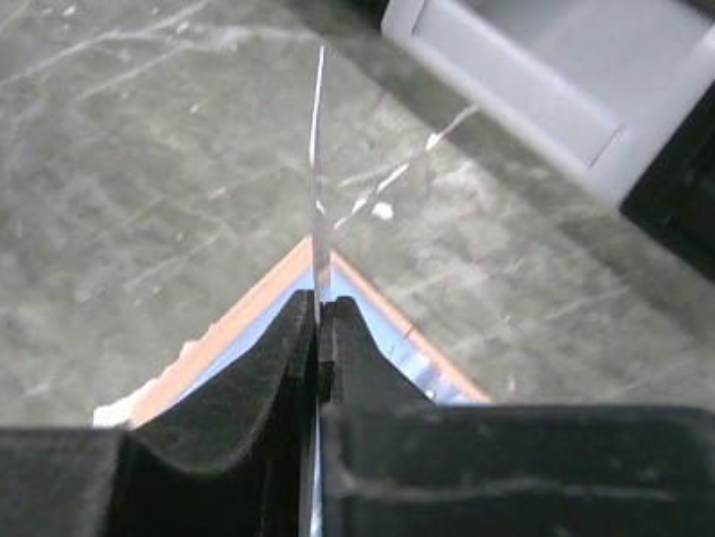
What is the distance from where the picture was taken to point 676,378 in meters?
0.256

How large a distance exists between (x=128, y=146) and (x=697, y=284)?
251 millimetres

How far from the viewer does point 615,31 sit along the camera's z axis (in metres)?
0.301

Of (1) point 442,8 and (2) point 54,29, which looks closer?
(1) point 442,8

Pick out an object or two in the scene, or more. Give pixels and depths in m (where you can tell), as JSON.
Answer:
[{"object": "thin credit card", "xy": [317, 167]}, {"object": "card holder", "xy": [405, 347], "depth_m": 0.272}]

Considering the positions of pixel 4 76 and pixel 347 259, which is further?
pixel 4 76

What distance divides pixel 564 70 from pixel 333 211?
0.116m

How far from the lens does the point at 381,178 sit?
300 millimetres

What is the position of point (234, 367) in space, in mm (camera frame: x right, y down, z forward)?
(-18, 14, 102)

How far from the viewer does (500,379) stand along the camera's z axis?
0.266 metres

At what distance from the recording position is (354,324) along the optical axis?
0.407 ft

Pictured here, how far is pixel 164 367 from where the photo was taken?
0.289 m

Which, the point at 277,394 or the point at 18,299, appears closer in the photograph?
the point at 277,394

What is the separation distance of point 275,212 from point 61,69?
144 mm

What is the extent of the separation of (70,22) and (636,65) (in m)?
0.277

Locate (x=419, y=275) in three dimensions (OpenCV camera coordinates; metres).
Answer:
(0.025, 0.003, 0.284)

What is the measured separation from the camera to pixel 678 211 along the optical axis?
0.238 m

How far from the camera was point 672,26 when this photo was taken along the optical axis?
0.297 m
